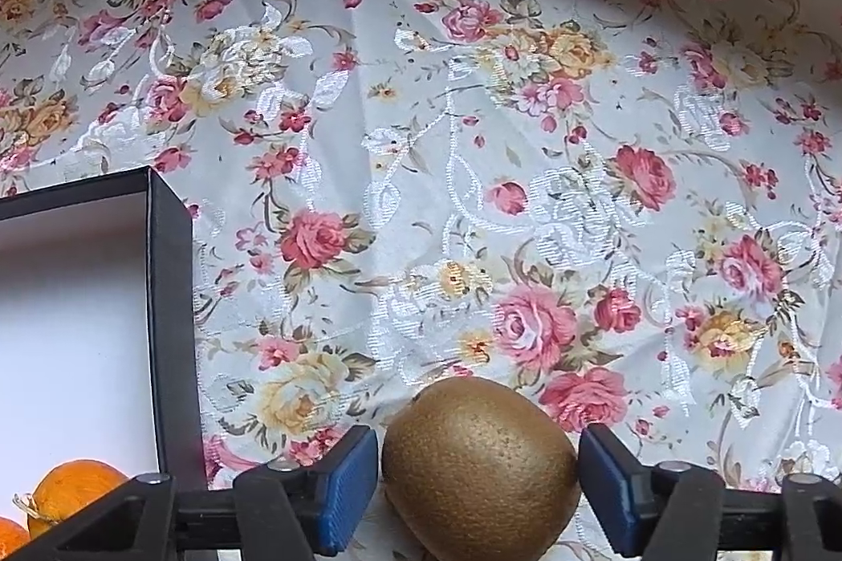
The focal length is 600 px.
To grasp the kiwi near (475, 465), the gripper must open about 5.0 cm.
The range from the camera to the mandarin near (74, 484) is 13.5 cm.
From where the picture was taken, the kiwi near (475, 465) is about 13.5 cm away.
